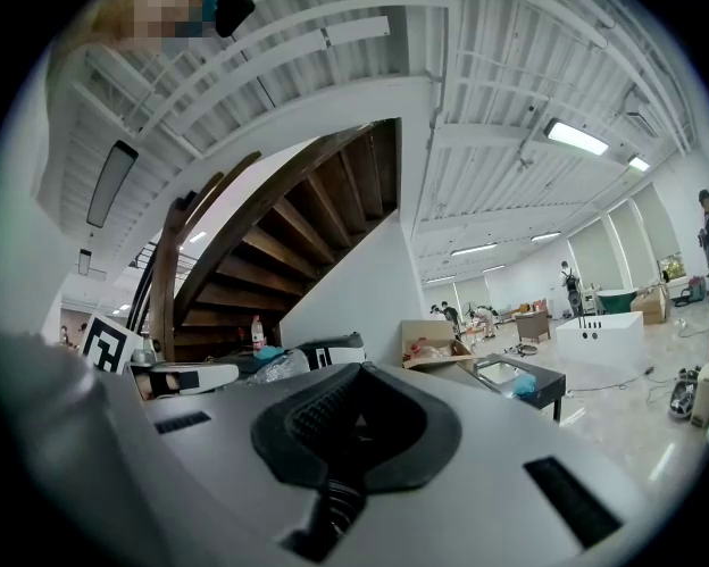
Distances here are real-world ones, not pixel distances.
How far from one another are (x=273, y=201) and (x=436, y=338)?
1.825 m

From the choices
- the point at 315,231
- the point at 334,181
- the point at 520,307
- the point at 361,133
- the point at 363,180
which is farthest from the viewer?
the point at 520,307

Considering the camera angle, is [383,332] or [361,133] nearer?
[361,133]

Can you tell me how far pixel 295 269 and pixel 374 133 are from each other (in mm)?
1329

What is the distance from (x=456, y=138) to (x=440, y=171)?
592mm

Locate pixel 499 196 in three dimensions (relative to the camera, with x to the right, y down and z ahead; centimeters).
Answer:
(220.4, -134.1, 195.8)

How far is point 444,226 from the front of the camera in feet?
8.291

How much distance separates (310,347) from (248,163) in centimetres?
150.2

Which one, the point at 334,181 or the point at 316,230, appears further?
the point at 316,230

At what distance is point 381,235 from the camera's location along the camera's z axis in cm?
204.3

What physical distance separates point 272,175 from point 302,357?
1.129 metres

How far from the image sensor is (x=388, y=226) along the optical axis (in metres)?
2.056

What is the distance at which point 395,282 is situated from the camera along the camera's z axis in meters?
1.943

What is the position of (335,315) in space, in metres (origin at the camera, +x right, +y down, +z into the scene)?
(-0.219, 0.371, 1.976)

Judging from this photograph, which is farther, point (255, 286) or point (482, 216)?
point (482, 216)

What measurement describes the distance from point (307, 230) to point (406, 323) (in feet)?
4.541

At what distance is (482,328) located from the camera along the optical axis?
4502mm

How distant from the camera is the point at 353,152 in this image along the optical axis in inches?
42.60

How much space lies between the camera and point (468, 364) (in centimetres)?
103.8

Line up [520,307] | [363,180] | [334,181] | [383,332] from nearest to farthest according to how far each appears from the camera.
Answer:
[334,181], [363,180], [383,332], [520,307]

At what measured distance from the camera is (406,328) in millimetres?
1776

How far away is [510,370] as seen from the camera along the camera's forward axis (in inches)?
40.88

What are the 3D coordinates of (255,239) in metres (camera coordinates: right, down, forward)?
(-0.658, -0.290, 1.031)
